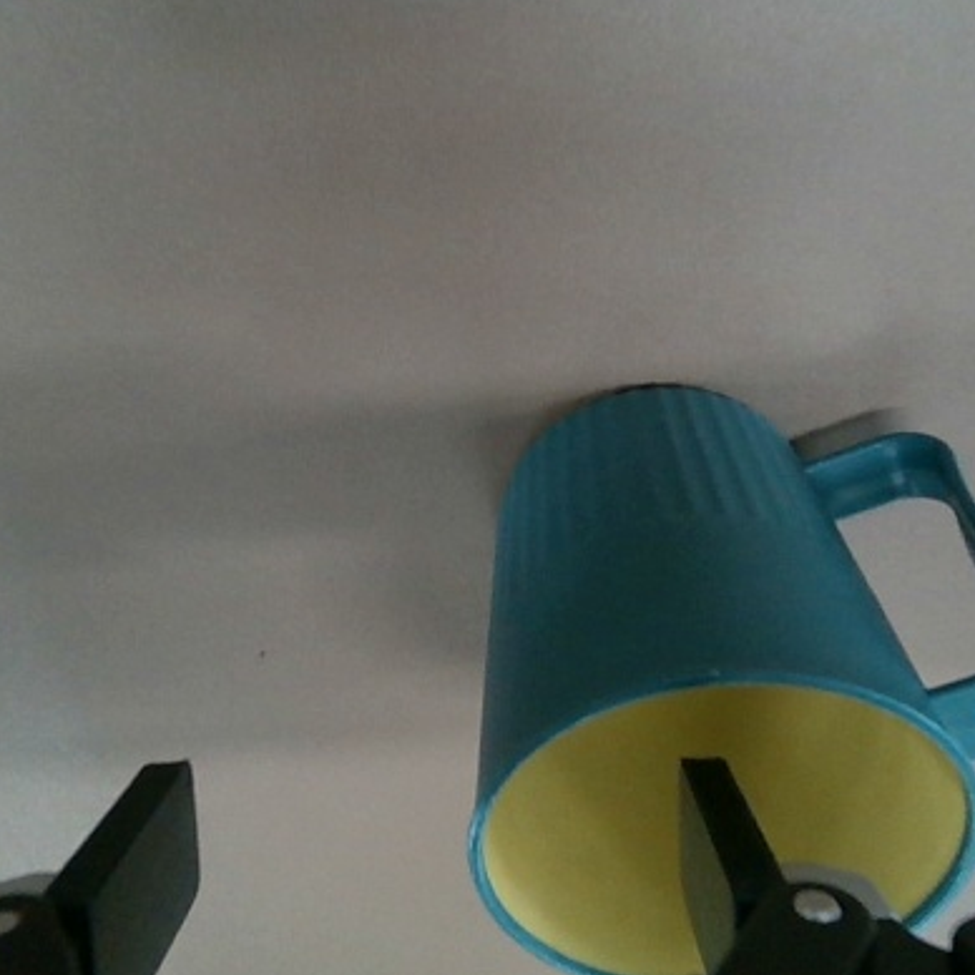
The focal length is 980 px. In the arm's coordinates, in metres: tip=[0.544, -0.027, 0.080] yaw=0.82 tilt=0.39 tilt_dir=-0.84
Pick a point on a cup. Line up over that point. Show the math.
Cup: at (687, 584)
Going straight down, the gripper lands at: (465, 512)
Gap right in the picture: about 0.040 m
Gap up in the picture: about 0.036 m (measured in the arm's xy plane; from this camera angle, the point appears below the landing spot)
Picture right, in the arm's axes = (cos(yaw), sin(yaw)) = (cos(0.82), sin(0.82)) = (0.682, 0.731)
Picture up, in the arm's axes = (-sin(yaw), cos(yaw)) = (-0.731, 0.682)
Move = gap right * picture right + gap up * picture up = 0.040 * (0.682, 0.731) + 0.036 * (-0.731, 0.682) = (0.001, 0.054) m
Goal = tip + move = (0.544, -0.027) + (0.001, 0.054) = (0.545, 0.027) m
Distance to move = sqrt(0.001^2 + 0.054^2) = 0.054 m
Already lined up (within 0.02 m)? 0.054 >= 0.02, so no
